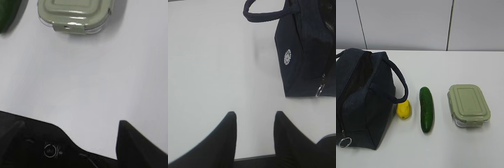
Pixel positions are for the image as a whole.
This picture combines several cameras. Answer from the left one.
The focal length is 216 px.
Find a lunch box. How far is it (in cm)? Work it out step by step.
Position in the image: (73, 10)
Edges: (38, 13), (110, 13)
Apparent size = 110 − 38 = 72 px
True size ≈ 9.9 cm
Distance from the camera = focal length × true size / apparent size = 216 × 9.9 / 72 = 29.7 cm
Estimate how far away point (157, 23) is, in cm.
32.0
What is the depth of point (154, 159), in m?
0.080
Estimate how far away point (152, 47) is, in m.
0.315
